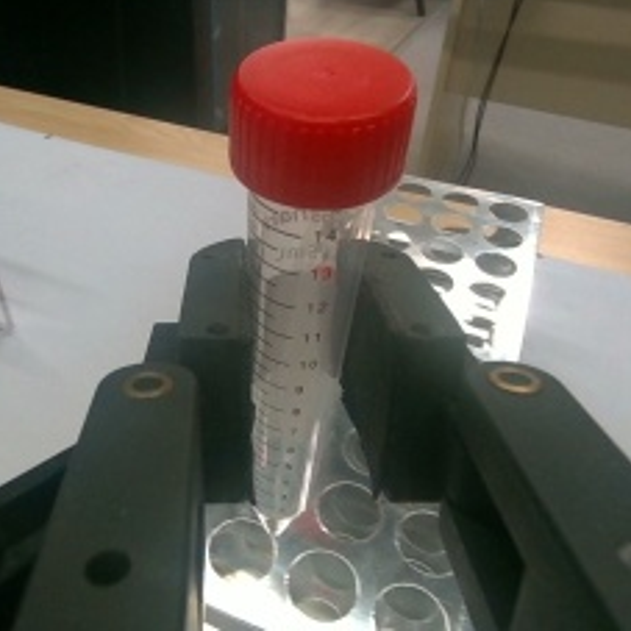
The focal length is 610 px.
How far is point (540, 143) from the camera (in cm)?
207.1
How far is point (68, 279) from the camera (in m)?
0.373
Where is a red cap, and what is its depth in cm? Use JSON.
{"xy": [323, 93], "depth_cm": 5.9}
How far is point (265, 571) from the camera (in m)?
0.162
